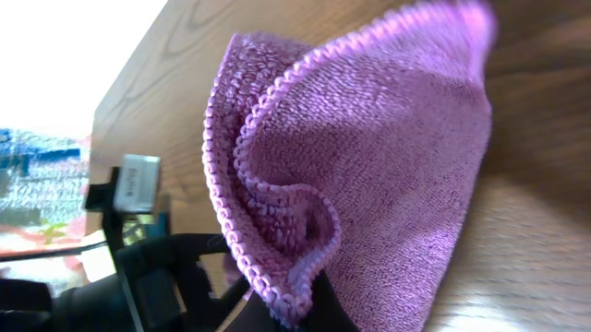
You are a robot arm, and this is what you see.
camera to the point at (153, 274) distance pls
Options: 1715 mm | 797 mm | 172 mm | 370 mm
172 mm

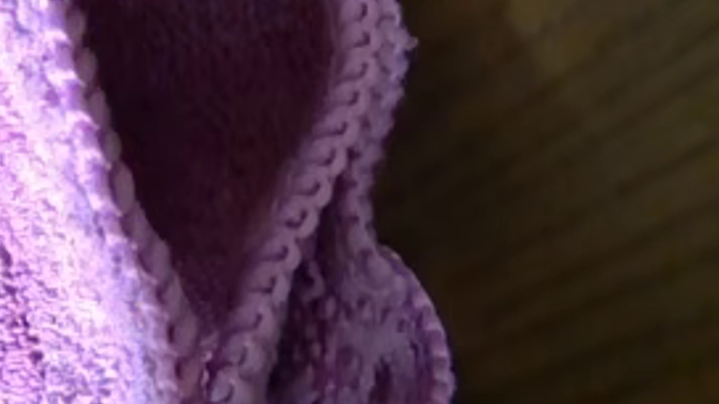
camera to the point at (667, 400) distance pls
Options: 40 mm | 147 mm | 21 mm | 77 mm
77 mm

